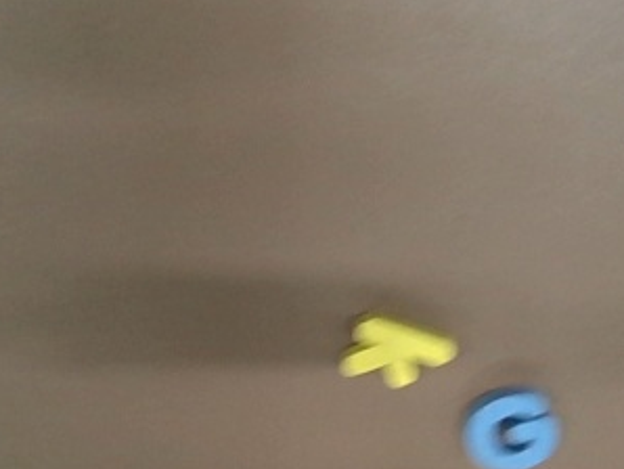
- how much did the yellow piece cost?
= can't tell from the photo
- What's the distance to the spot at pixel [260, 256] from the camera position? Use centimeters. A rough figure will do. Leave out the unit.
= 28
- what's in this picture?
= a yellow letter-shaped piece and a blue letter g lie on a plain brownish surface, with a soft shadow to the left.
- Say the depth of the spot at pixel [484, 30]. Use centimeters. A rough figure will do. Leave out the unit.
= 25
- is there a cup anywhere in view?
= no, there's no cup
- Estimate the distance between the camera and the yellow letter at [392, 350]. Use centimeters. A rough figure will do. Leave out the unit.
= 28
